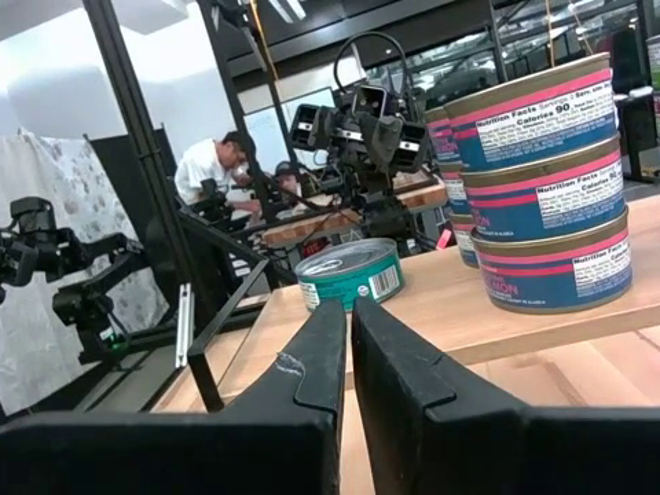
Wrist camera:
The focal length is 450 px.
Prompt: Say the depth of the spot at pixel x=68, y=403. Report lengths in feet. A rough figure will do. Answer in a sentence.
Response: Seen from the camera, the spot at pixel x=68, y=403 lies at a depth of 8 feet.

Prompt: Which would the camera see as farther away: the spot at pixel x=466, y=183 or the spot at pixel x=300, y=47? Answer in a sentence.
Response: Between the spot at pixel x=466, y=183 and the spot at pixel x=300, y=47, the one lying at greater depth is the spot at pixel x=300, y=47.

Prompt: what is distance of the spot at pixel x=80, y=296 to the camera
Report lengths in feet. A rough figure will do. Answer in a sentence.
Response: The camera is separated from the spot at pixel x=80, y=296 by 3 feet.

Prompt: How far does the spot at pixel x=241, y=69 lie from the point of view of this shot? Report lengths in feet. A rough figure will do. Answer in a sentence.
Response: The camera sees the spot at pixel x=241, y=69 at a depth of 13 feet.

